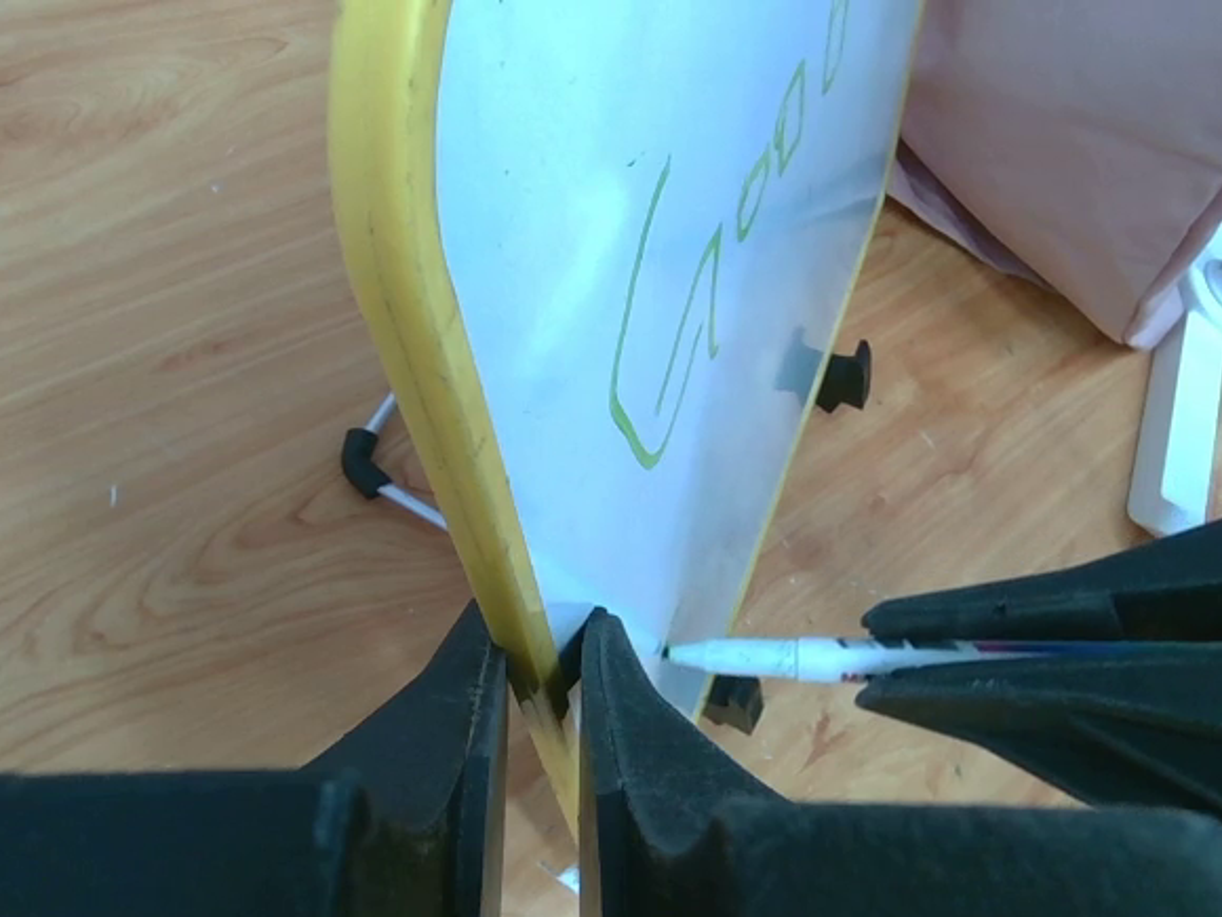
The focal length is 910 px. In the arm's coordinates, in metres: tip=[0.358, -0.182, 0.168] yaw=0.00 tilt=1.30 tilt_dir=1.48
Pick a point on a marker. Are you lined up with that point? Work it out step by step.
Marker: at (770, 658)
Going straight down, the gripper lands at: (542, 628)
Gap right in the picture ~ 0.066 m
Gap up in the picture ~ 0.010 m, after correcting for the viewing angle (in raw pixels, the point is below the landing spot)
Picture right, in the arm's axes = (cos(yaw), sin(yaw)) = (cos(0.00), sin(0.00)) = (1.000, 0.000)
Picture up, in the arm's axes = (-sin(yaw), cos(yaw)) = (0.000, 1.000)
Move = gap right * picture right + gap up * picture up = 0.066 * (1.000, 0.000) + 0.010 * (0.000, 1.000) = (0.066, 0.010) m
New position = tip + move = (0.358, -0.182) + (0.066, 0.010) = (0.424, -0.172) m
Distance to move = sqrt(0.066**2 + 0.010**2) = 0.067 m
Lined up (within 0.02 m)? 0.067 >= 0.02, so no
